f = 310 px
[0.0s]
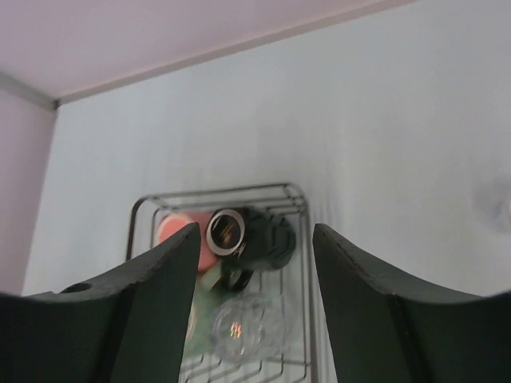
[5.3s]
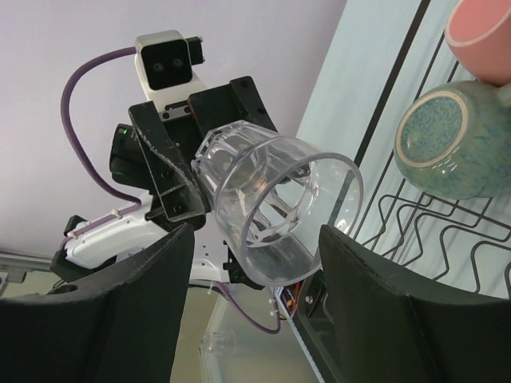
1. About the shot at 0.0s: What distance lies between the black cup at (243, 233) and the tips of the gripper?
7.1 inches
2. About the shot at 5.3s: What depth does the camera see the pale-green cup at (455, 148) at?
9.8 inches
